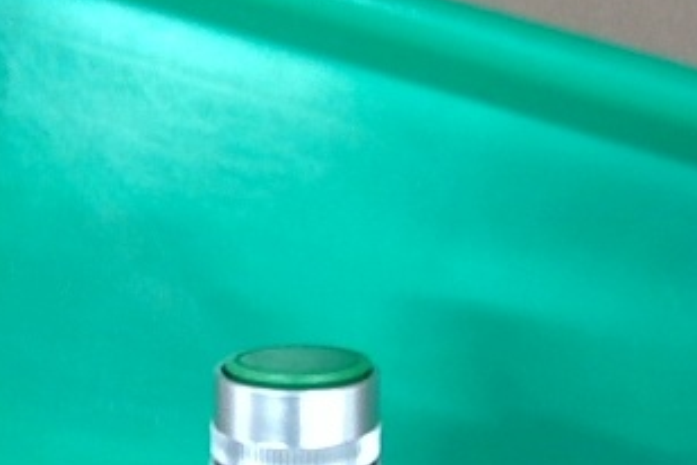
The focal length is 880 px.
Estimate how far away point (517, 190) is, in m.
0.222
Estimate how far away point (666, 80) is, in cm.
18.7
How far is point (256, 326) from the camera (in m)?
0.240
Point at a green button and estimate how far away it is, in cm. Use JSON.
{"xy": [292, 364], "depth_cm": 14.1}
